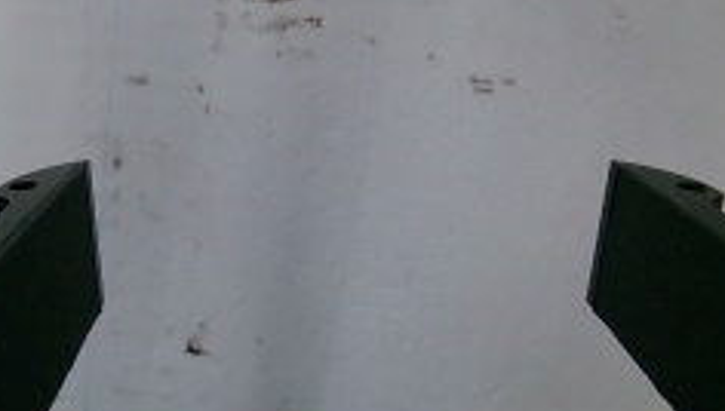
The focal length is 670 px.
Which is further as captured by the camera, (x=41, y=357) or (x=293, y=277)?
(x=293, y=277)

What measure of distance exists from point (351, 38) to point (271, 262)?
3.41 inches

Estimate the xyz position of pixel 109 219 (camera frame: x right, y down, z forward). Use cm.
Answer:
(-9.5, 0.5, 24.1)

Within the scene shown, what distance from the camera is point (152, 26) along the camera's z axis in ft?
0.772

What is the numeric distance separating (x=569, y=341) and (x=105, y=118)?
18.9cm

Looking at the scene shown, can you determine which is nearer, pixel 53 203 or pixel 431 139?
pixel 53 203

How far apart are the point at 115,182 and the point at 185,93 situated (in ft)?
0.139

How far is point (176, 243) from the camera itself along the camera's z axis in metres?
0.243

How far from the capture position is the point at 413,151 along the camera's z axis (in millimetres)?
245

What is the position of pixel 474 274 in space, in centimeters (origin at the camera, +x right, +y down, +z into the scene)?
(4.0, 2.5, 25.0)

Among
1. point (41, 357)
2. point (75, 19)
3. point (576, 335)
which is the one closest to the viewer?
point (41, 357)

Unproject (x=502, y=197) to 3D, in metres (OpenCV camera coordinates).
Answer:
(0.050, -0.003, 0.248)

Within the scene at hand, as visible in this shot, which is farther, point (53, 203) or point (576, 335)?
point (576, 335)

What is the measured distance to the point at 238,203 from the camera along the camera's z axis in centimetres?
24.3

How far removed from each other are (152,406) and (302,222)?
0.091 m

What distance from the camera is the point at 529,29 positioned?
244 millimetres

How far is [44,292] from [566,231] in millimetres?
203

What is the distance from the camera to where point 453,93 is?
0.244m

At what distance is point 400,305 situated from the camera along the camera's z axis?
0.249 meters

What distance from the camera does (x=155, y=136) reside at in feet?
0.784

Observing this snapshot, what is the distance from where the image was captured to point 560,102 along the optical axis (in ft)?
0.809

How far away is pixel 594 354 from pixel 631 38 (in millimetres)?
115

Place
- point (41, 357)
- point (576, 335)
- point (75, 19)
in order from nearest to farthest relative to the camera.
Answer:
point (41, 357), point (75, 19), point (576, 335)
